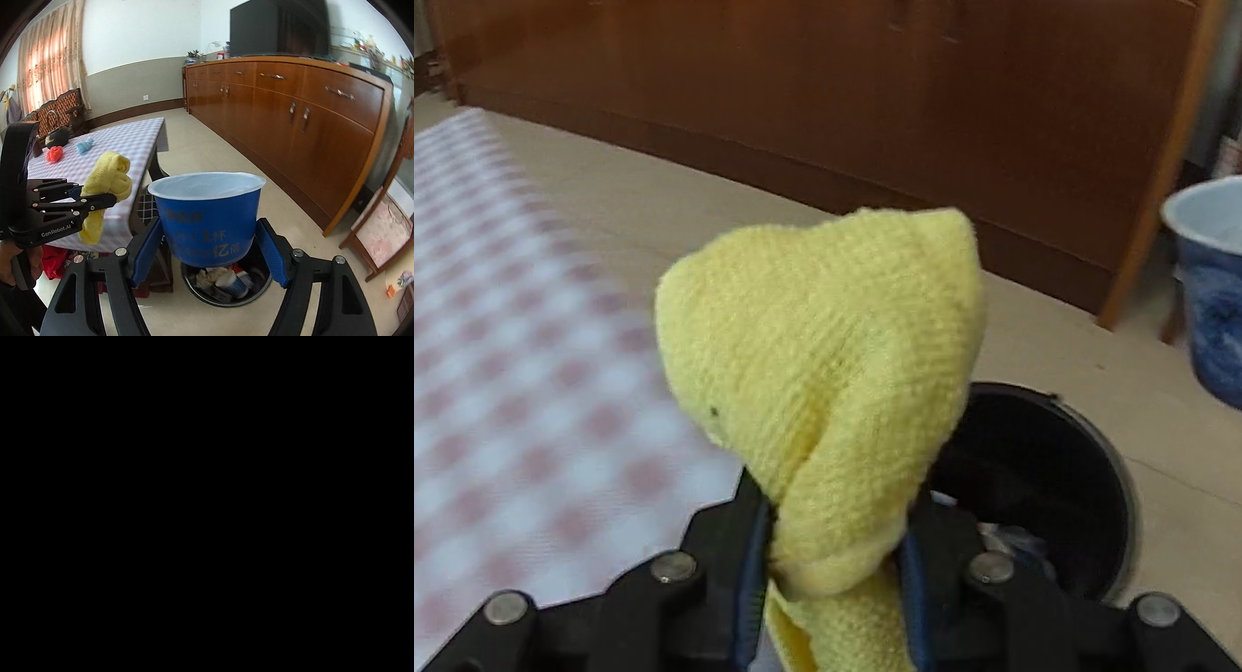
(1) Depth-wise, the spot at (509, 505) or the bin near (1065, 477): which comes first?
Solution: spot at (509, 505)
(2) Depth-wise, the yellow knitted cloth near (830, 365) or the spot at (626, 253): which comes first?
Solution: yellow knitted cloth near (830, 365)
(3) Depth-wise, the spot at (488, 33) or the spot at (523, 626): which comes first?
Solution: spot at (523, 626)
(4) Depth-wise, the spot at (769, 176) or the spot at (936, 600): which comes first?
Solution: spot at (936, 600)
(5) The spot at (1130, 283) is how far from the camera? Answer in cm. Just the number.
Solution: 80.7
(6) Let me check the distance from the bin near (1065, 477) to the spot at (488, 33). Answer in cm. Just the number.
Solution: 190.5
